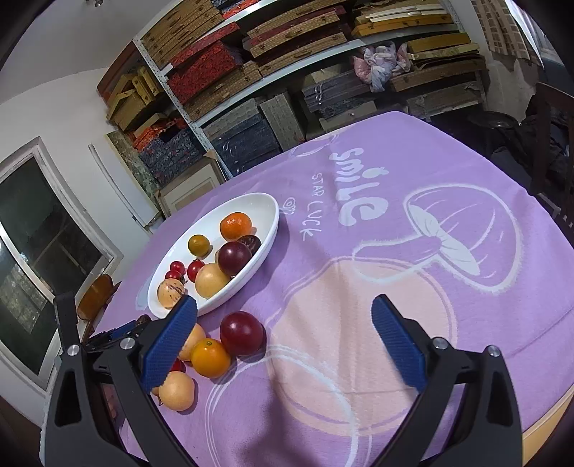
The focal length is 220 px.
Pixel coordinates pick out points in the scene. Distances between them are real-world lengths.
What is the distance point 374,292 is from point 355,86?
1249 millimetres

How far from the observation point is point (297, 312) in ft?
0.65

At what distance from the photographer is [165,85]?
3.398 feet

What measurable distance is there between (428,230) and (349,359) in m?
0.14

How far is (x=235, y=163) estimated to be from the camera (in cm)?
140.7

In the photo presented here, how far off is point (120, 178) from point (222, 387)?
1730 mm

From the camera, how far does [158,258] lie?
20.93 inches

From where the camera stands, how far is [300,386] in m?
0.14

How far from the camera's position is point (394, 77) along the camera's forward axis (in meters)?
0.81

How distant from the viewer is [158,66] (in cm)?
94.5

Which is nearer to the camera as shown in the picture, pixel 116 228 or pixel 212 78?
pixel 212 78

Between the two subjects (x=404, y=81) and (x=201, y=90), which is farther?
(x=201, y=90)

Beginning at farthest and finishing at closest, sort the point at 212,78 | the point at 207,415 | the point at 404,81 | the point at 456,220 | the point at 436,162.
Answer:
the point at 212,78 > the point at 404,81 > the point at 436,162 > the point at 456,220 > the point at 207,415

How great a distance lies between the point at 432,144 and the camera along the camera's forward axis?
0.29 metres

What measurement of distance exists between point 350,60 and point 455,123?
28.56 inches

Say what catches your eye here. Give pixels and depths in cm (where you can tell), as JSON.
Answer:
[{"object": "plate", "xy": [273, 216]}, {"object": "dark chair", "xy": [541, 140]}, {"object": "red plum", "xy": [241, 332], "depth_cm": 17.1}]

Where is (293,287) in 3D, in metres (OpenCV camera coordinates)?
(0.011, 0.053, 0.223)

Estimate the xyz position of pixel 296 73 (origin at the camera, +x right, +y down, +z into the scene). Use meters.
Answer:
(0.081, -1.008, 1.088)
